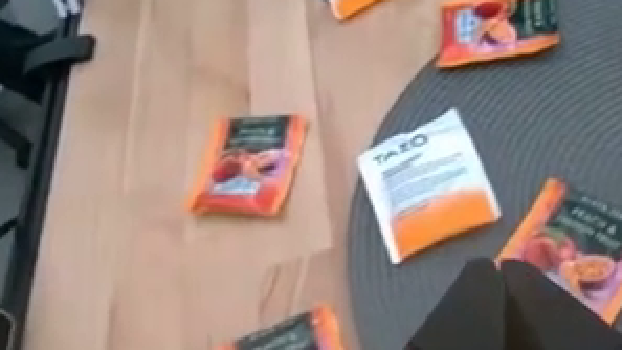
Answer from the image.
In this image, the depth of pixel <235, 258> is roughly 41 cm.
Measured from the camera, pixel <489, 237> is 35 cm away.
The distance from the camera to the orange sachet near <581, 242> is 32 cm.
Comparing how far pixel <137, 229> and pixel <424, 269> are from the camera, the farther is pixel <137, 229>.
